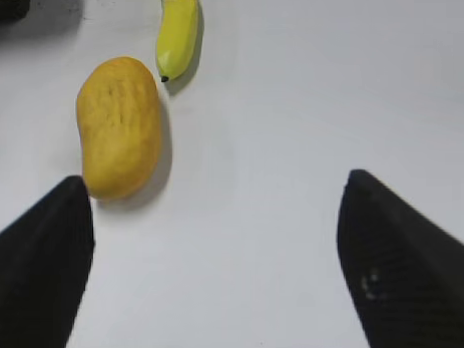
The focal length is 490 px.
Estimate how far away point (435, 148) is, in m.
0.390
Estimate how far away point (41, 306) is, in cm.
9.0
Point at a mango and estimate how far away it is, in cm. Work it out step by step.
Location: (117, 99)
Edges: (79, 132), (161, 123)
Size in the image = sqrt((161 - 79)**2 + (132 - 123)**2) = 82 px
True size ~ 5.7 cm
Depth = focal length * true size / size in the image = 490 * 5.7 / 82 = 34.1 cm
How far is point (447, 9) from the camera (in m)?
0.489
